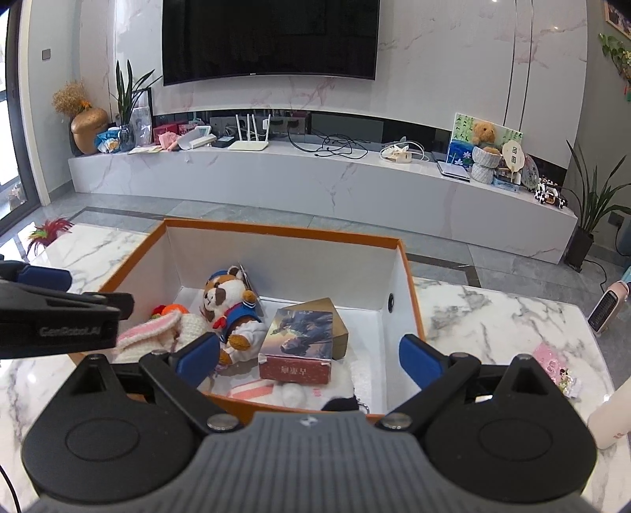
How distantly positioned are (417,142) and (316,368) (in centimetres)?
149.6

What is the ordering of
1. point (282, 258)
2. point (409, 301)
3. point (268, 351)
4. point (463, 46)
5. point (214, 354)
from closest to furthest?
point (214, 354), point (268, 351), point (409, 301), point (282, 258), point (463, 46)

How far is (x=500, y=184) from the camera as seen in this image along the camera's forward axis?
47.16 inches

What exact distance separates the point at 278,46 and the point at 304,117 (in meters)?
0.421

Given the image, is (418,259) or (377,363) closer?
(377,363)

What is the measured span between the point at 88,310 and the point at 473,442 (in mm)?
141

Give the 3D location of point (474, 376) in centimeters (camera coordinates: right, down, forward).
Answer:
(5.2, 3.5, 7.8)

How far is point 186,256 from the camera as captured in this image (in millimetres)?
369

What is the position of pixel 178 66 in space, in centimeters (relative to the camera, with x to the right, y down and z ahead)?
(-74.4, -111.8, 125.9)

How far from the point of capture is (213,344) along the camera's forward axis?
0.393 feet

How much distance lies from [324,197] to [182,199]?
0.849 m

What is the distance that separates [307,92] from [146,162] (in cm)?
101.6

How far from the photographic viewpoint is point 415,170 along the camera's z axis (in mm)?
1247

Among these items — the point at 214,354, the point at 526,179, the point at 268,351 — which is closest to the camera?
the point at 214,354

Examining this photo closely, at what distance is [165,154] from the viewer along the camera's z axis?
1448 millimetres

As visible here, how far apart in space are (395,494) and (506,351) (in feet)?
1.303

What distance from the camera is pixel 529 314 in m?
0.384

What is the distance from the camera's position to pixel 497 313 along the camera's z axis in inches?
15.34

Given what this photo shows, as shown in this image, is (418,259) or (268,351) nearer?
(268,351)

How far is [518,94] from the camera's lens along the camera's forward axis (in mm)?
1032

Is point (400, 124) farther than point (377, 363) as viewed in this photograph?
Yes

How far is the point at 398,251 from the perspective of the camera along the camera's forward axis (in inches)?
12.54

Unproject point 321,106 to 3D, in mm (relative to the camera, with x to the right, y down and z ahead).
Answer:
(53, -822, 1371)
